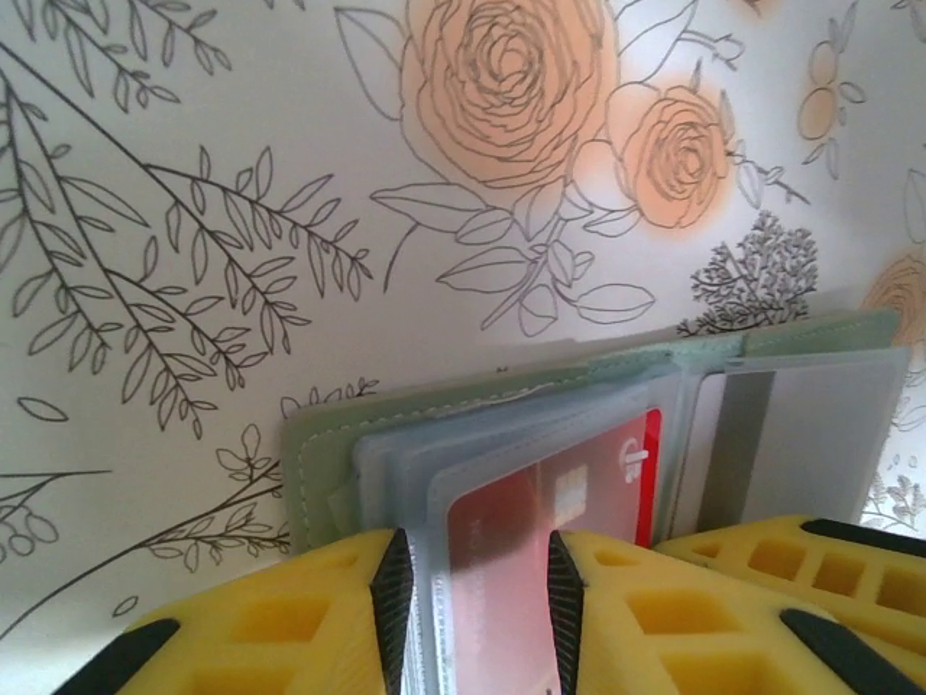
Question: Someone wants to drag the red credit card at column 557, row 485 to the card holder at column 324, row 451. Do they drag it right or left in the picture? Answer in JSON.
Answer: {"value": "left"}

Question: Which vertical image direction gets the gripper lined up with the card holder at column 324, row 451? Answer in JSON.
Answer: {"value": "up"}

